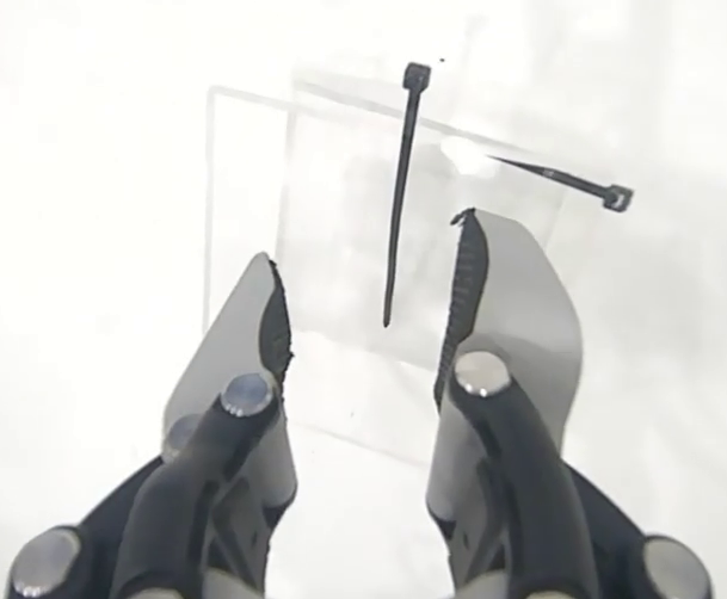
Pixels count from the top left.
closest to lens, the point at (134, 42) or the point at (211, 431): point at (211, 431)
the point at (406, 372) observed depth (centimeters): 19.5
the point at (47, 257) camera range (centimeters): 21.9
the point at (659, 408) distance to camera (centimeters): 17.3
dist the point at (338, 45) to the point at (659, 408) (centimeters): 15.0
